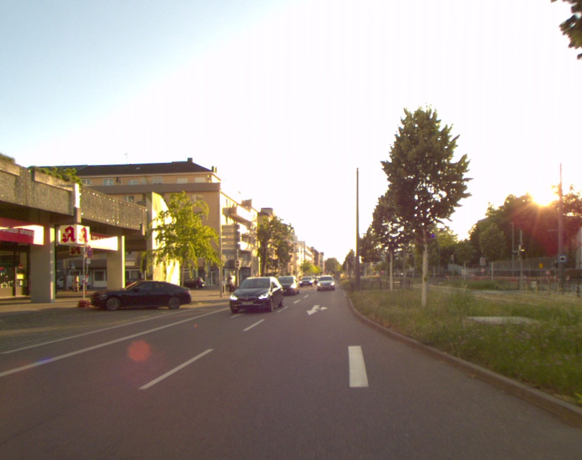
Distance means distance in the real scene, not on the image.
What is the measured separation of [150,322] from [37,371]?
7884 millimetres

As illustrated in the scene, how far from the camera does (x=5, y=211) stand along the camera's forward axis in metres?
23.6

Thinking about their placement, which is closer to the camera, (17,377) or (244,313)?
(17,377)

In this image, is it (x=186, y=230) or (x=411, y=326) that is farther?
(x=186, y=230)

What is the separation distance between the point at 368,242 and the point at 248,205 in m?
37.8

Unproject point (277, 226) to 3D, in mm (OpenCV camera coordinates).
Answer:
(-2221, -459, 78302)

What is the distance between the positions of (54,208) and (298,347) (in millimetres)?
17896

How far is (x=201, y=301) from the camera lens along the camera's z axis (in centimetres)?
2671

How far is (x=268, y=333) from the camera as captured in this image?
11292mm

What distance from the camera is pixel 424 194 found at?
13.4 metres

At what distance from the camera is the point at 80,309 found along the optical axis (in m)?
20.0

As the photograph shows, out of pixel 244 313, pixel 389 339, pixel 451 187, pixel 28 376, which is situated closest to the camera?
pixel 28 376

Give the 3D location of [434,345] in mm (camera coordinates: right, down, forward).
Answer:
(2736, 2189, 7280)

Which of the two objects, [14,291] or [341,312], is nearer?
[341,312]

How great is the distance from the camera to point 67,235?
22670 millimetres

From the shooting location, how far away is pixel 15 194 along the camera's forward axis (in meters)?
19.2

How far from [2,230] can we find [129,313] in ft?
23.8

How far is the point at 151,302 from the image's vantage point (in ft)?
65.8

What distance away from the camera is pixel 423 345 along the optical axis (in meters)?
7.20

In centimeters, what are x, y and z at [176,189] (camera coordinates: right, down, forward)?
(-1664, -571, 6158)

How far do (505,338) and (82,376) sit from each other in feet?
25.0

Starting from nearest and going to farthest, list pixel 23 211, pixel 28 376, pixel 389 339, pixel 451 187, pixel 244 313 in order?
pixel 28 376 < pixel 389 339 < pixel 451 187 < pixel 244 313 < pixel 23 211

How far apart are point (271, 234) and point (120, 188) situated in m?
27.7
